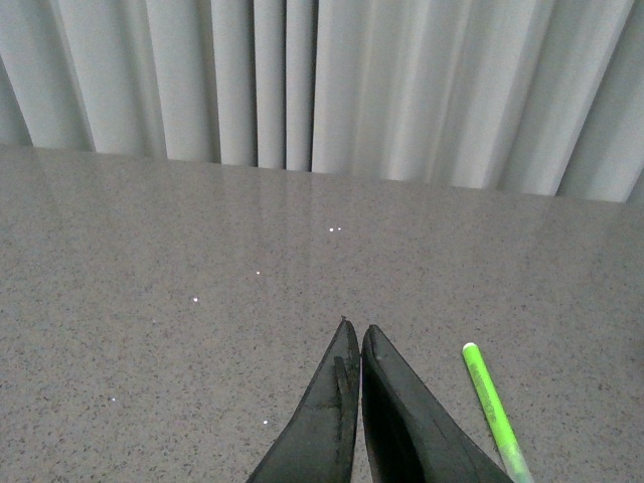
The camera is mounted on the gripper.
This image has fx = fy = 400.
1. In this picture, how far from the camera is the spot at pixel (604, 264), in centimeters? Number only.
52.3
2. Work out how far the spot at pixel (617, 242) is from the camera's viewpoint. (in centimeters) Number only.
57.2
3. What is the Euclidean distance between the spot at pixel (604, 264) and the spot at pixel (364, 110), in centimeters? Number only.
42.5
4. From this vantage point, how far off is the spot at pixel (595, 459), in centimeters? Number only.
29.6
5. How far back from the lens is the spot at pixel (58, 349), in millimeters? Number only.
363
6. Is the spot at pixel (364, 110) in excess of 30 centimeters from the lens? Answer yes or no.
yes
